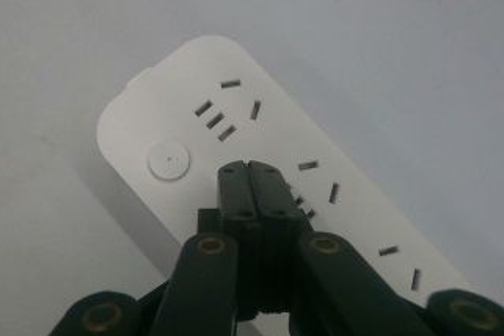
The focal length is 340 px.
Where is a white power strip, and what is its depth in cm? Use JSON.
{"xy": [203, 113], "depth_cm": 12.5}
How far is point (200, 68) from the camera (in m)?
0.13
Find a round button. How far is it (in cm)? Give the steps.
Position in the image: (168, 154)
Endpoints: (154, 146), (183, 175)
Apparent size = √((183 − 154)² + (175 − 146)²) = 41 px
Real size ≈ 1.4 cm
Depth = focal length × real size ÷ apparent size = 340 × 1.4 ÷ 41 = 11.6 cm
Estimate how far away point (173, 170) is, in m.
0.12
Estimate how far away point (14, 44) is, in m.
0.16
